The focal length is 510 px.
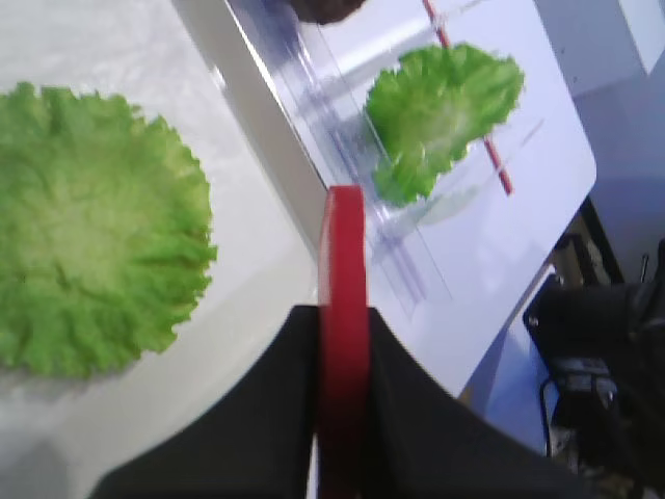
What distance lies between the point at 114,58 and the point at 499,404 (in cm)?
40.1

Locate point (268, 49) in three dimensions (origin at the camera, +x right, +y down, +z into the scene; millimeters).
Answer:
(-40, -109, 316)

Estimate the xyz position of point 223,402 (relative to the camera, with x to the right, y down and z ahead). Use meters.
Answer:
(-0.016, 0.026, 0.076)

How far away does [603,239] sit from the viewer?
222.3cm

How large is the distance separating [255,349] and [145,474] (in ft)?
0.737

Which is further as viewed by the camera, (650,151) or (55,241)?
(650,151)

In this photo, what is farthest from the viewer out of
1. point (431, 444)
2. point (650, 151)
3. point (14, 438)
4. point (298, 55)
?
point (650, 151)

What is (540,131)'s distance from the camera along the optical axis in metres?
0.538

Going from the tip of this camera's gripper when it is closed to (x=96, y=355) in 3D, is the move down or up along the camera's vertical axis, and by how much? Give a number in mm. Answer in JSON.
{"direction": "down", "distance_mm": 24}

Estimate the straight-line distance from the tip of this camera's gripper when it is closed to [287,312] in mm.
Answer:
176

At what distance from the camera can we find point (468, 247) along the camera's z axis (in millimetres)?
424

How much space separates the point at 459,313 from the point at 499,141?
177mm

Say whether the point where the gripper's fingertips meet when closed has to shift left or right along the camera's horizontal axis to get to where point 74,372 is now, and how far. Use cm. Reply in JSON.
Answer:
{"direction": "left", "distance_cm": 10.2}

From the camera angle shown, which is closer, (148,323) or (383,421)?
(383,421)

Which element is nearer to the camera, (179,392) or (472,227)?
(179,392)

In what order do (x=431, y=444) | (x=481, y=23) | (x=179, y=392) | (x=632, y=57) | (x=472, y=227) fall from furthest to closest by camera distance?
(x=632, y=57), (x=481, y=23), (x=472, y=227), (x=179, y=392), (x=431, y=444)

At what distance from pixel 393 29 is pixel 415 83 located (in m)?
0.111

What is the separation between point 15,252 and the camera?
0.636 ft

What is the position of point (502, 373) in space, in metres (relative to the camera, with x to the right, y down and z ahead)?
(0.151, 0.133, 0.459)

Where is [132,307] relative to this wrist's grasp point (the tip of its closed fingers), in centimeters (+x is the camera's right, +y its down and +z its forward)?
(-8.7, 0.7, 9.7)

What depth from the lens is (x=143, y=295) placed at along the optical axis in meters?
0.222

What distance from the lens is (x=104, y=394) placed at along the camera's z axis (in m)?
0.224

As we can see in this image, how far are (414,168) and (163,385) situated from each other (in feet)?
0.665

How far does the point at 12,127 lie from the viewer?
0.198 metres

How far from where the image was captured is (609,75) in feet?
4.905

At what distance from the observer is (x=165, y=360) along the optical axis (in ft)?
0.798

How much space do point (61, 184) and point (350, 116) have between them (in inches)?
7.69
